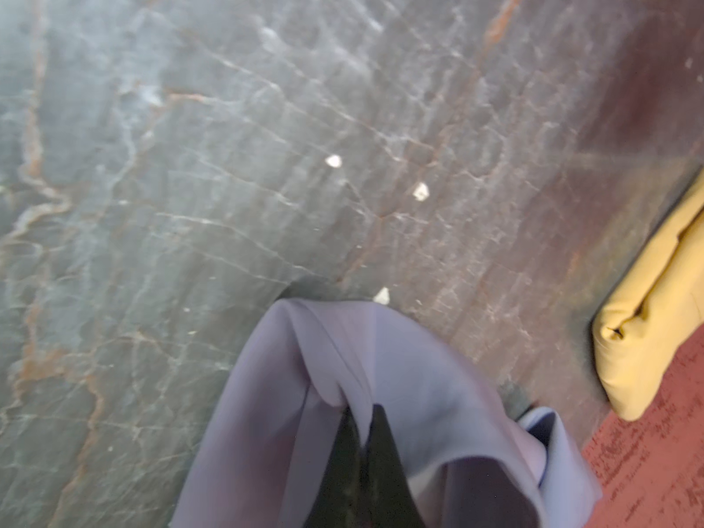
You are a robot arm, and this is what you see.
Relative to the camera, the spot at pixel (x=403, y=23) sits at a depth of 0.100 meters.
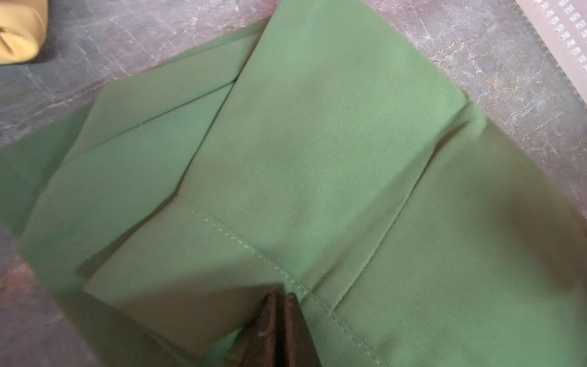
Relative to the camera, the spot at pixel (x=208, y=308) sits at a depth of 0.090 meters.
